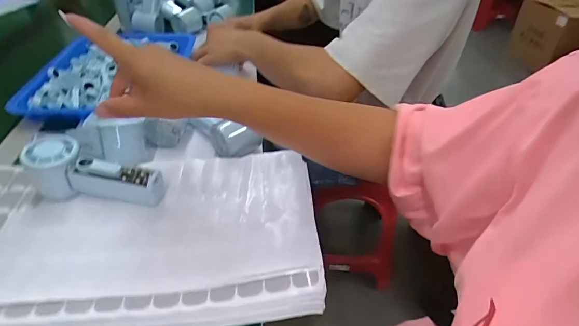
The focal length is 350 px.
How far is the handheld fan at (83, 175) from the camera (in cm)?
41.1
